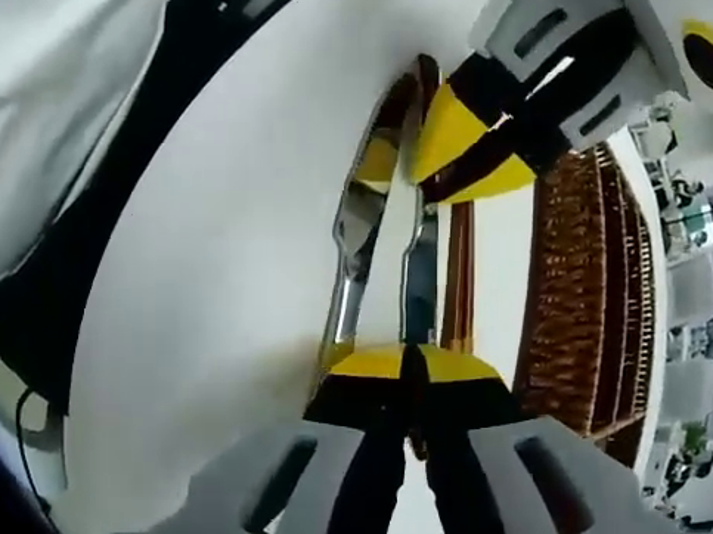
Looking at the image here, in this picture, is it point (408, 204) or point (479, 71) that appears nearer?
point (479, 71)

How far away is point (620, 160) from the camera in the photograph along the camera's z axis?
418 mm

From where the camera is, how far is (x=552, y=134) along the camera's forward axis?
103 mm

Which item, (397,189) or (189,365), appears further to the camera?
(397,189)

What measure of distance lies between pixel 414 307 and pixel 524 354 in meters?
0.10

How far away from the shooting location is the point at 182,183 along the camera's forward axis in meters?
0.09

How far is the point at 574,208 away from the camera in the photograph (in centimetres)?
17.6

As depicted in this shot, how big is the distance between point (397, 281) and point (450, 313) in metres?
0.03

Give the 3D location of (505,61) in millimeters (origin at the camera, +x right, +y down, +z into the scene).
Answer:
(51, -71, 83)

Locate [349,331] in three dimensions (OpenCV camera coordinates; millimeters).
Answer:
(-3, 25, 121)

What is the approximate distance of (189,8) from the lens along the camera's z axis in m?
0.20

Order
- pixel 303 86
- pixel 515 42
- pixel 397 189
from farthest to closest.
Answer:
pixel 397 189 > pixel 303 86 > pixel 515 42

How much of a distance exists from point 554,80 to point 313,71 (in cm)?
10.9

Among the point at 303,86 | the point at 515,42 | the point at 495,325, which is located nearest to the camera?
the point at 515,42

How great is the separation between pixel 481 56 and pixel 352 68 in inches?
2.69

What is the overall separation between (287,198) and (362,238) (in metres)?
0.03

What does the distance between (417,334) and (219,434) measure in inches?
3.60

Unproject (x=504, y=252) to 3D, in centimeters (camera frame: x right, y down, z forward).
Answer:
(8.9, -0.7, 17.5)

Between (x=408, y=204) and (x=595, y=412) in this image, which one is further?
(x=595, y=412)

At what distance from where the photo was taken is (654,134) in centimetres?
183.0

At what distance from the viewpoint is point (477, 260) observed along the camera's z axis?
161mm

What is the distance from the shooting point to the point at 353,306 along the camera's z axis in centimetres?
12.3

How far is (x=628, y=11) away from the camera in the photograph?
49 millimetres
